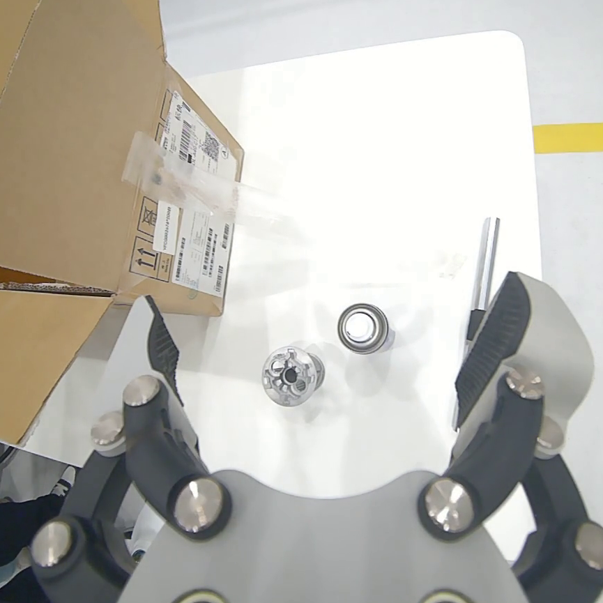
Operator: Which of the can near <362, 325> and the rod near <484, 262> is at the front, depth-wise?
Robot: can
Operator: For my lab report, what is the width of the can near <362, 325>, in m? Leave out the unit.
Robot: 0.042
